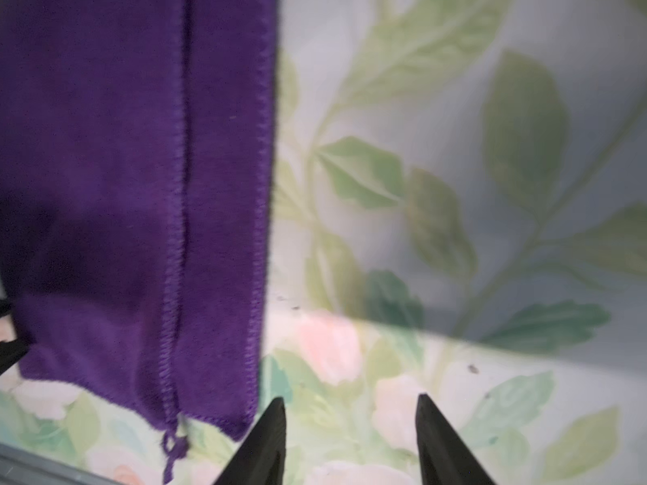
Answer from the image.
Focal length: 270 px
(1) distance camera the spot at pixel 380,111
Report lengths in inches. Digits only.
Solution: 4.0
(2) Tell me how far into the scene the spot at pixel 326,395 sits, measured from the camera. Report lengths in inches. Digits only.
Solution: 5.6
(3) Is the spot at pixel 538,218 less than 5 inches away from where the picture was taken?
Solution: yes
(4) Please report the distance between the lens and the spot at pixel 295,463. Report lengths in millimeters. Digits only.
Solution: 161
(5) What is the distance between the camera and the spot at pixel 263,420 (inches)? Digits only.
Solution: 3.2
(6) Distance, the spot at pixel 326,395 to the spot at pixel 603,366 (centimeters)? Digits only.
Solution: 12.2
